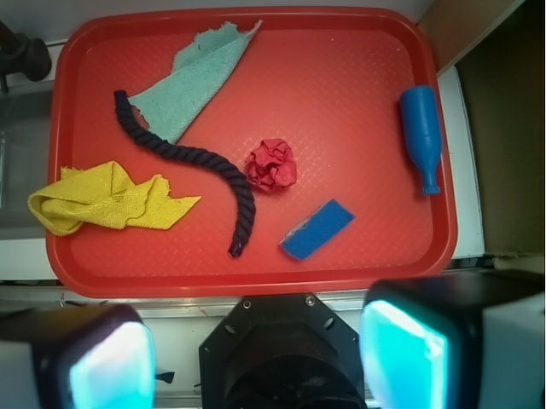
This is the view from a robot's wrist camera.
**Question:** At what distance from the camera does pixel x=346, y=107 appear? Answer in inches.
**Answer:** Pixel x=346, y=107 sits 11.6 inches from the camera.

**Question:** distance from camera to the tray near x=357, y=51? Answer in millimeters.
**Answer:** In camera coordinates, the tray near x=357, y=51 has a depth of 301 millimeters.

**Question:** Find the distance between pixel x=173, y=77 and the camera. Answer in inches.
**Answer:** The camera is separated from pixel x=173, y=77 by 11.5 inches.

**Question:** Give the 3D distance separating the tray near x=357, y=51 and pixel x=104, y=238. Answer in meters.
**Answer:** Between the tray near x=357, y=51 and pixel x=104, y=238, the distance is 0.337 meters.

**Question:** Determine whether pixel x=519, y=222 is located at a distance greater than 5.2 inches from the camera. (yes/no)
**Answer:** Yes.

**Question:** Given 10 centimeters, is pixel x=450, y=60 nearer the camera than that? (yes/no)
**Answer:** No.

